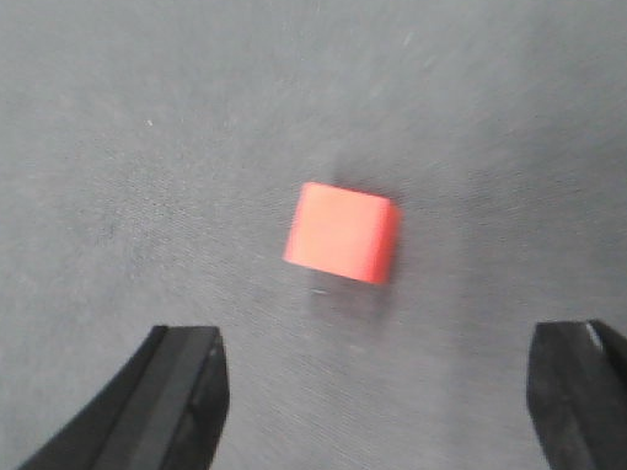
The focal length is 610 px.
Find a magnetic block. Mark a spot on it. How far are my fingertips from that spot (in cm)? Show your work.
Where the fingertips would meet: pixel (370, 347), depth ≈ 12.0 cm
Magnetic block: pixel (343, 230), depth ≈ 25.3 cm
Ahead = object depth − fingertip depth = 25.3 − 12.0 = 13.3 cm
Right of the fingertips ≈ -1.1 cm
Down from the fingertips ≈ -1.6 cm
Total distance = √(ahead² + right² + down²) = √(13.3² + (-1.1)² + (-1.6)²) = 13.4 cm
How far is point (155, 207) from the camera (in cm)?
31.0
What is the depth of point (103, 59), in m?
0.335
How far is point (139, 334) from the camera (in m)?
0.298
